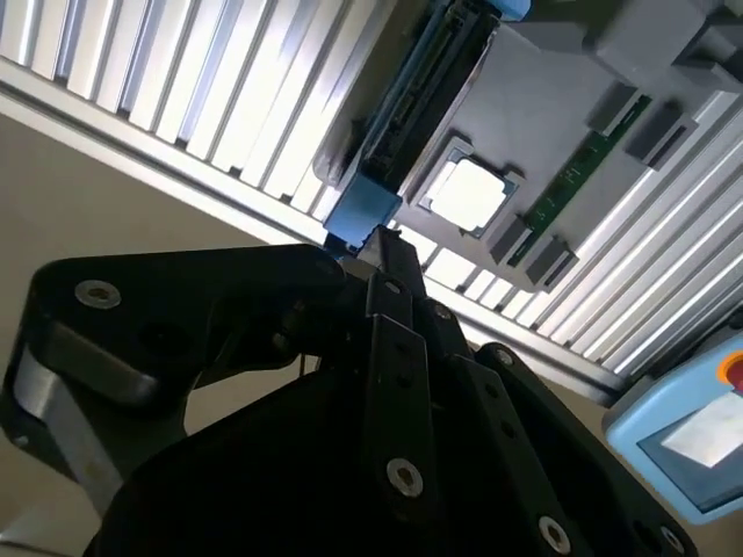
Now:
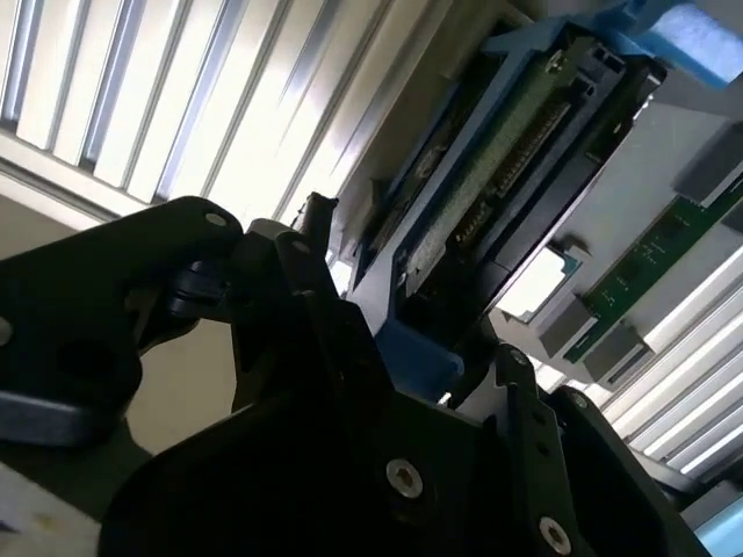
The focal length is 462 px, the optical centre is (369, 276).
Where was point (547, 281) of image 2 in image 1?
[492, 201]
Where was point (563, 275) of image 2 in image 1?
[504, 196]
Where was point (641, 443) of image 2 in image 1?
[580, 347]
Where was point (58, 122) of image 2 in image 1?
[100, 77]
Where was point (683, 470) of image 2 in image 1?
[615, 370]
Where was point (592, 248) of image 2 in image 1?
[527, 174]
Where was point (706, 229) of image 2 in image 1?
[607, 152]
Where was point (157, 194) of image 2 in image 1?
[179, 137]
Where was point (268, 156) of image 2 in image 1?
[269, 103]
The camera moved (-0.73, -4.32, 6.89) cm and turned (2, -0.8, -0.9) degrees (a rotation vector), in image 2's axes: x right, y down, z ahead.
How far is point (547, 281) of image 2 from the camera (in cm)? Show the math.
Same point in image 1: (492, 201)
Lens distortion: small
Without the rotation = (492, 201) rotated by (-2, 0.8, 0.9) degrees = (499, 219)
Disparity in y = 219 - 281 = -62 px
Pixels from centre = 219 - 276 = -57 px
Depth = (focal length × move down - pixels from centre × move ahead) / disparity = (462 × (-4.32) - (-57) × 6.89) / (-62) = (-1995.84 - (-392.73)) / (-62) = -1603.11 / (-62) = 25.9 cm
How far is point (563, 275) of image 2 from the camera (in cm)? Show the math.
Same point in image 1: (504, 196)
Lens distortion: small
Without the rotation = (504, 196) rotated by (-2, 0.8, 0.9) degrees = (511, 214)
Disparity in y = 214 - 275 = -61 px
Pixels from centre = 214 - 276 = -62 px
Depth = (focal length × move down - pixels from centre × move ahead) / disparity = (462 × (-4.32) - (-62) × 6.89) / (-61) = (-1995.84 - (-427.18)) / (-61) = -1568.66 / (-61) = 25.7 cm
